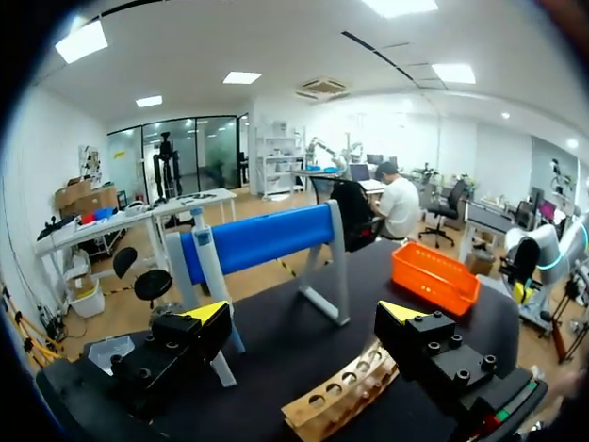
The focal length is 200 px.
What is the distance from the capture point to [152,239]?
4.639 ft

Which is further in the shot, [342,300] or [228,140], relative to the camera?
[228,140]

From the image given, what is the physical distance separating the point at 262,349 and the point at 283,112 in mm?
5143

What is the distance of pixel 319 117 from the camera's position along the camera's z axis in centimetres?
510.3

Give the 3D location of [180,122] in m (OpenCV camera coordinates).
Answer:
(-3.135, -2.748, 4.360)

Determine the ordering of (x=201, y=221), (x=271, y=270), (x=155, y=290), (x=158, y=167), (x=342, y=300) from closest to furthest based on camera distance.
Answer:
(x=201, y=221) < (x=342, y=300) < (x=155, y=290) < (x=271, y=270) < (x=158, y=167)

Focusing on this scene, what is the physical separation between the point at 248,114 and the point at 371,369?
5349 millimetres

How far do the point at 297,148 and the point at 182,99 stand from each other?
10.570 feet

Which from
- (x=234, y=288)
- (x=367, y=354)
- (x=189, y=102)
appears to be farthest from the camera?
(x=189, y=102)

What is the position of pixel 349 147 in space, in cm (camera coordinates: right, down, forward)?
(87.0, -119.6, 300.0)

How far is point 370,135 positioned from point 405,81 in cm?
299.6

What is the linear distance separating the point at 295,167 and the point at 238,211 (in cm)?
203.2

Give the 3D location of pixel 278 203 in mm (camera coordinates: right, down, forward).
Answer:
(-338, -379, 4223)

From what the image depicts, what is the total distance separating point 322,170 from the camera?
3.545 m

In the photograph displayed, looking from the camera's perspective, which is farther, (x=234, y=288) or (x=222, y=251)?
(x=234, y=288)

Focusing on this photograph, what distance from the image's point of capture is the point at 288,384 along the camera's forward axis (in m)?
0.270

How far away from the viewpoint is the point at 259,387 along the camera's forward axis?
0.261 metres

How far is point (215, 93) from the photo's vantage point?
3.655 meters

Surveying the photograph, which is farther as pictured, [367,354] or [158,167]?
[158,167]

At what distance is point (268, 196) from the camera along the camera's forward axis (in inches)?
182.60

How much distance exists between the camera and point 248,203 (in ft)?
14.049

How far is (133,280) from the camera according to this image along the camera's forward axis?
1593 millimetres
